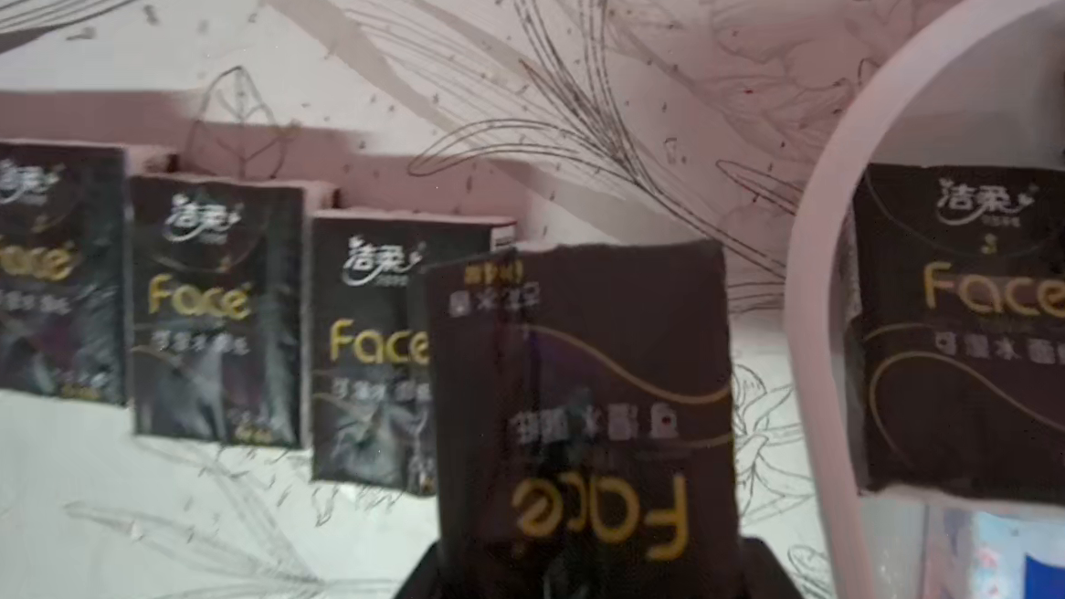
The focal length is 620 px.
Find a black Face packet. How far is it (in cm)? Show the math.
Pixel: (577, 341)
Endpoints: (440, 517), (736, 506)
Span in pixels = √((736 - 440)² + (517 - 506)²) = 296 px
Actual span ≈ 4.0 cm
Distance from the camera = focal length · actual span / span in pixels = 620 · 4.0 / 296 = 8.4 cm
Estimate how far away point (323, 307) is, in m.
0.15
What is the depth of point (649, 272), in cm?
8.4
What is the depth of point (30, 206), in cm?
15.5
